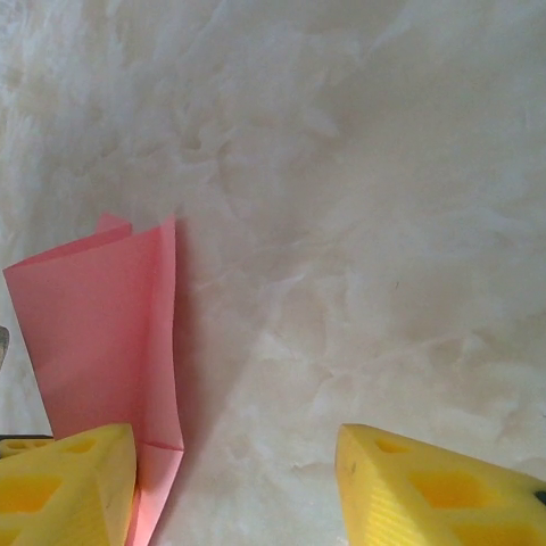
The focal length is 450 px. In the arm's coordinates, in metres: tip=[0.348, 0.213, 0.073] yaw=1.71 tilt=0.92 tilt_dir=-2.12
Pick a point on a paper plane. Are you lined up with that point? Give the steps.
Paper plane: at (104, 330)
Going straight down, the gripper lands at: (380, 403)
Offset right in the picture ≈ -0.127 m
Offset up in the picture ≈ 0.021 m
Picture right, in the arm's axes = (cos(yaw), sin(yaw)) = (cos(1.71), sin(1.71)) = (-0.139, 0.990)
Picture up, in the arm's axes = (-sin(yaw), cos(yaw)) = (-0.990, -0.139)
Move = offset right × picture right + offset up × picture up = -0.127 × (-0.139, 0.990) + 0.021 × (-0.990, -0.139) = (-0.003, -0.129) m
New position = tip + move = (0.348, 0.213) + (-0.003, -0.129) = (0.345, 0.084) m
Distance to move = √((-0.003)² + (-0.129)²) = 0.129 m
Lined up (within 0.02 m)? 0.129 ≥ 0.02, so no
